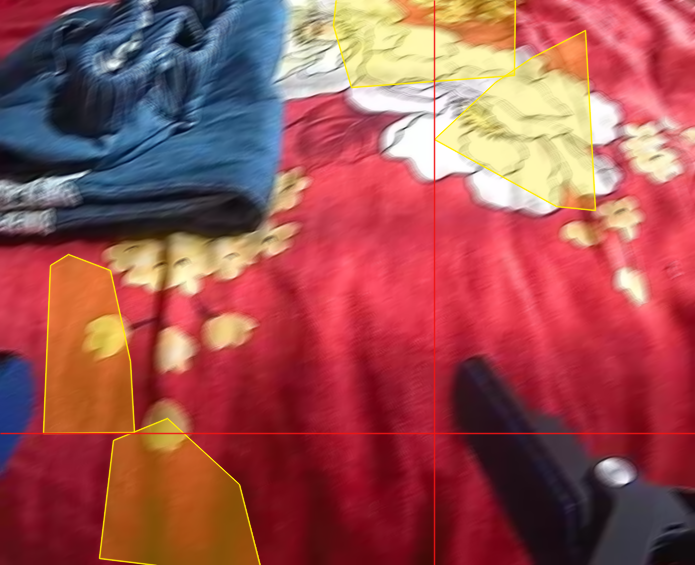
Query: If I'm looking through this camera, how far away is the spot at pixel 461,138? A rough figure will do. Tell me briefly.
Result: The depth is 239 mm.
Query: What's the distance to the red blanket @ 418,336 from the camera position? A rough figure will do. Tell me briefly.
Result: Its depth is about 172 mm.
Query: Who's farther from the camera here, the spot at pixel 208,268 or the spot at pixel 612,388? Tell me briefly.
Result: It's the spot at pixel 208,268.
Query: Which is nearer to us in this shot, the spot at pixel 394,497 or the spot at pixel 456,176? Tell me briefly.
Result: Looks like the spot at pixel 394,497.
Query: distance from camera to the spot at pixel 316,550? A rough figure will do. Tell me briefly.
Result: 141 mm, roughly.
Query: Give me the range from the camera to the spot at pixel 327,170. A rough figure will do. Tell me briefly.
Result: Looks like 225 mm.
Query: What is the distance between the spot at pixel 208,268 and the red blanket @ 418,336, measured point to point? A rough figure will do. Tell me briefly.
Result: Just about 85 mm.
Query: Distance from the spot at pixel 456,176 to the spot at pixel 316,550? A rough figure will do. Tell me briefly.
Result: Somewhere around 158 mm.
